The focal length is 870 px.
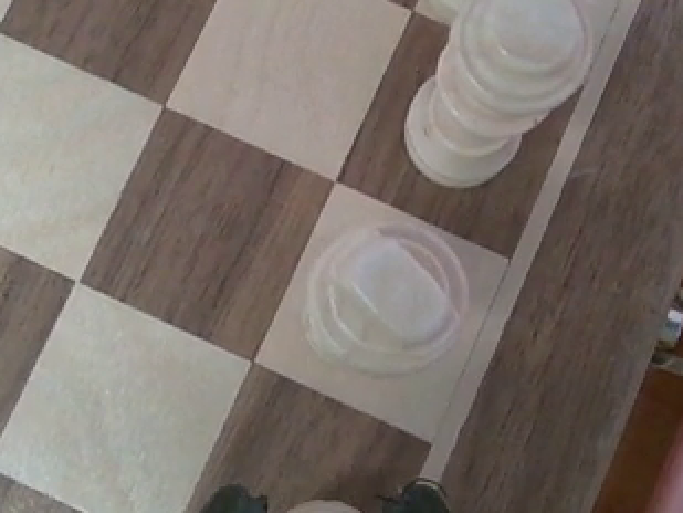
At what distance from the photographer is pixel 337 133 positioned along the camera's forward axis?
0.14 metres

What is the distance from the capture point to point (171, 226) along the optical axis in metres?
0.13

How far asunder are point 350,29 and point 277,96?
0.02 metres

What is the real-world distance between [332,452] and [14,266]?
0.186ft

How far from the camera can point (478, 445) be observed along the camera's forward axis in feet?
0.43

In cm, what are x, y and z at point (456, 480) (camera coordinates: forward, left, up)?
(13.2, -1.7, -3.4)

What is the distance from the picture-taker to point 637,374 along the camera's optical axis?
0.14 metres

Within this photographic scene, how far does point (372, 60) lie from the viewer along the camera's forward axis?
0.452ft

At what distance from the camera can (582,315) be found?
0.443 ft

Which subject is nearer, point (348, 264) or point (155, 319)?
point (348, 264)

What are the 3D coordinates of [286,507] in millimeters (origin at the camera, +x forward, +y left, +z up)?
(131, 8, -38)

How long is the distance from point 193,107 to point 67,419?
0.05m

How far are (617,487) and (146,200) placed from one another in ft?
0.30

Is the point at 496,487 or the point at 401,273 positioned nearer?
the point at 401,273

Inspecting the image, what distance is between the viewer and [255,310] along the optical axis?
0.13 meters

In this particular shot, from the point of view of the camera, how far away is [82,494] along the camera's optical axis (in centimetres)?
13.0

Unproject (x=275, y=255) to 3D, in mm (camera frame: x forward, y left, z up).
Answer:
(134, 10, 0)

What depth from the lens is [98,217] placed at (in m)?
0.13

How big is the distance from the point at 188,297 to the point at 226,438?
0.02 metres

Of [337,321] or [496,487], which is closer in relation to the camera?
[337,321]
